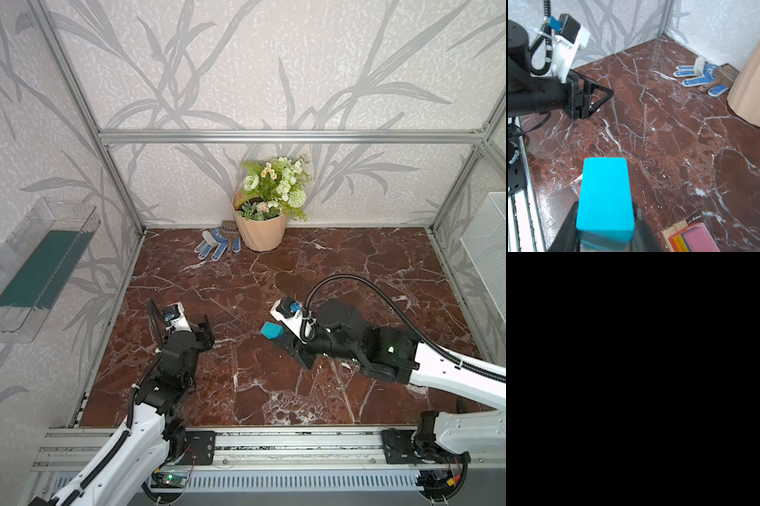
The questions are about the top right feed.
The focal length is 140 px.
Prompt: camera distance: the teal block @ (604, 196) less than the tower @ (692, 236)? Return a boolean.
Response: true

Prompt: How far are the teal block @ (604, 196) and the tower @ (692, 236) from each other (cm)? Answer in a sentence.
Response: The tower @ (692, 236) lies at a distance from the teal block @ (604, 196) of about 24.9 centimeters.

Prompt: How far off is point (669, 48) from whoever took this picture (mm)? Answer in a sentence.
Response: Point (669, 48) lies at roughly 664 millimeters from the camera.

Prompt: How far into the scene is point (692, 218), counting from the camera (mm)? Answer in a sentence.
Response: Looking through the camera, point (692, 218) is about 324 millimeters away.

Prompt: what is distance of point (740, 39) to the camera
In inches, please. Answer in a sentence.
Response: Relative to the camera, point (740, 39) sits at a depth of 22.1 inches.

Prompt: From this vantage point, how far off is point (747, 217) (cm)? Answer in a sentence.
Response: Point (747, 217) is at a depth of 34.4 centimeters.

